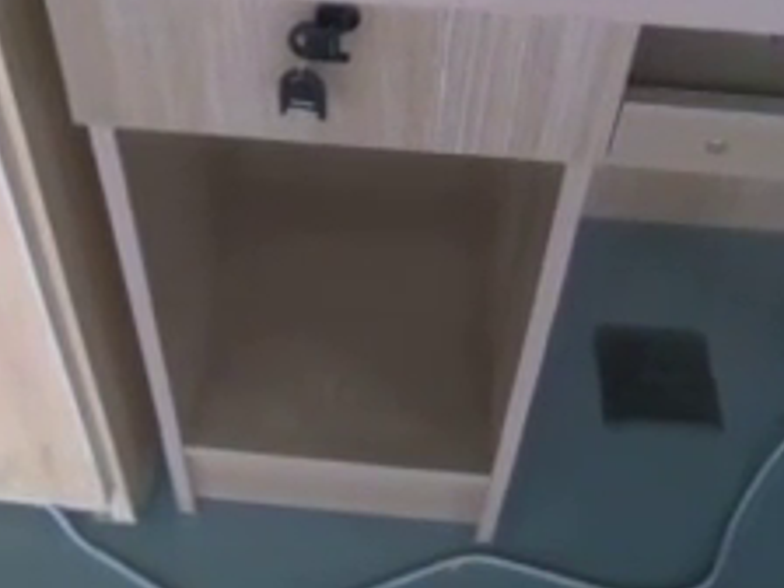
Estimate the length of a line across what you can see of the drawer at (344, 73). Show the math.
Real size ≈ 28.4 cm
Endpoints: (60, 53), (622, 94)
Size in the image = √((622 − 60)² + (94 − 53)²) = 563 px
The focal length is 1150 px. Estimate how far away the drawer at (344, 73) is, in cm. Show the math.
Distance from the camera = focal length × real size ÷ size in the image = 1150 × 28.4 ÷ 563 = 58.0 cm
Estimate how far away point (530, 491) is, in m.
1.036
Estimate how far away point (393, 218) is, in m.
1.076
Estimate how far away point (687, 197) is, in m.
1.191
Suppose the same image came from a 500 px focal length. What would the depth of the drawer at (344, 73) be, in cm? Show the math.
Distance from the camera = focal length × real size ÷ size in the image = 500 × 28.4 ÷ 563 = 25.2 cm
